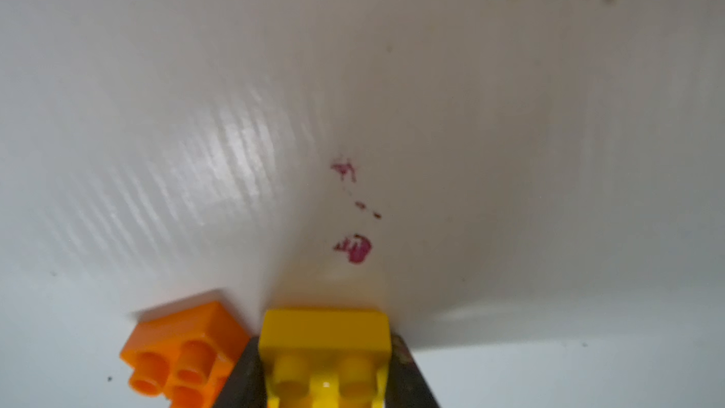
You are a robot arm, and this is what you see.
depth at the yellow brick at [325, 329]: 3 inches.
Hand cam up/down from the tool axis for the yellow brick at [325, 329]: Up.
